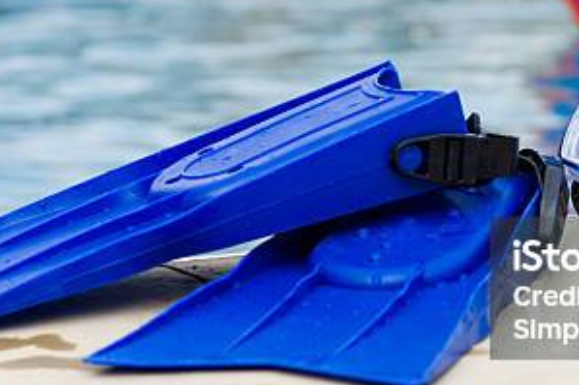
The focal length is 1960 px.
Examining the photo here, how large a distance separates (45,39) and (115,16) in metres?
0.80

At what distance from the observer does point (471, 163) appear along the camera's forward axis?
3.12 metres

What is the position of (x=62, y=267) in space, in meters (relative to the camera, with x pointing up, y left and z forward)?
(-0.12, 0.36, 3.10)

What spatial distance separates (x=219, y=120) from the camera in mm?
6308

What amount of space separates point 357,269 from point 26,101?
3.92 meters

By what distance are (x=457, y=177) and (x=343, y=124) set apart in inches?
8.0

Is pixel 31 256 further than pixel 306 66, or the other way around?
pixel 306 66

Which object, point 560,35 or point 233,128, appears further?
point 560,35

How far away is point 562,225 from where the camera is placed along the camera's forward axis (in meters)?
3.21

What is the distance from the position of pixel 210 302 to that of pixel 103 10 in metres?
6.42

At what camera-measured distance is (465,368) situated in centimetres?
274

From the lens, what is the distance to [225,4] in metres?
9.54

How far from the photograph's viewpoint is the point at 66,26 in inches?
345

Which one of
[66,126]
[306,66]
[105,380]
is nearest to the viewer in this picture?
[105,380]

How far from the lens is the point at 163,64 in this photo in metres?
7.52

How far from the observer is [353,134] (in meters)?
3.08

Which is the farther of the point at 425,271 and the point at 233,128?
the point at 233,128

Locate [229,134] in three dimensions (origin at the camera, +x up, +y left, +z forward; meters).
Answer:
(0.11, 0.11, 3.60)

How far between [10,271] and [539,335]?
872 mm

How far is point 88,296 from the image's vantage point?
10.6 ft

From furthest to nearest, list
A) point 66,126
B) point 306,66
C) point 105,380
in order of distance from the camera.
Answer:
point 306,66, point 66,126, point 105,380

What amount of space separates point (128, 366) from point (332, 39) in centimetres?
555

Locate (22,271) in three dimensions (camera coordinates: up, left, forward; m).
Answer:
(-0.13, 0.43, 3.15)
